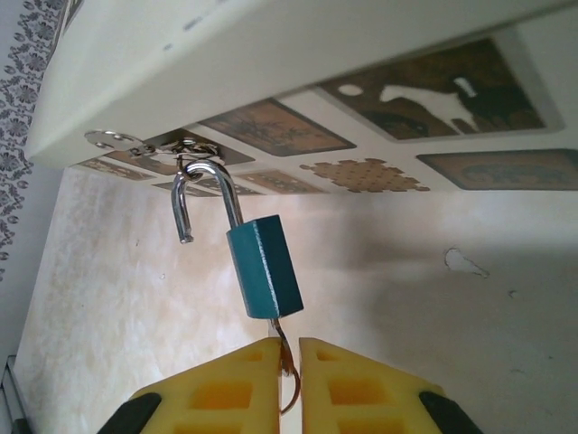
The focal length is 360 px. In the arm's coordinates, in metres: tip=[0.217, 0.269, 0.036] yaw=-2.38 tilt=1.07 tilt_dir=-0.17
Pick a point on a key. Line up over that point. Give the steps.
Key: at (283, 336)
Going straight down, the gripper lands at: (355, 352)
Error right in the image ~ 0.001 m
Error up in the image ~ 0.004 m
Image right, in the arm's axes = (cos(yaw), sin(yaw)) = (cos(-2.38), sin(-2.38)) = (-0.724, -0.690)
Image up, in the arm's axes = (-sin(yaw), cos(yaw)) = (0.690, -0.724)
Move = error right * image right + error up * image up = 0.001 * (-0.724, -0.690) + 0.004 * (0.690, -0.724) = (0.002, -0.004) m
New position = tip + move = (0.217, 0.269) + (0.002, -0.004) = (0.219, 0.265) m
Distance to move = sqrt(0.002**2 + (-0.004)**2) = 0.004 m
Lined up before the move (within 0.02 m)? 0.004 < 0.02, so yes
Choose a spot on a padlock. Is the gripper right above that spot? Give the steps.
Padlock: at (264, 268)
Going straight down, the gripper lands at: (355, 352)
Error right in the image ~ 0.007 m (as if seen from straight overhead; perspective puts the point's pixel left of the landing spot)
Error up in the image ~ 0.019 m
Image right, in the arm's axes = (cos(yaw), sin(yaw)) = (cos(-2.38), sin(-2.38)) = (-0.724, -0.690)
Image up, in the arm's axes = (-sin(yaw), cos(yaw)) = (0.690, -0.724)
Move = error right * image right + error up * image up = 0.007 * (-0.724, -0.690) + 0.019 * (0.690, -0.724) = (0.008, -0.019) m
New position = tip + move = (0.217, 0.269) + (0.008, -0.019) = (0.225, 0.250) m
Distance to move = sqrt(0.008**2 + (-0.019)**2) = 0.021 m
Lined up (within 0.02 m)? 0.021 >= 0.02, so no
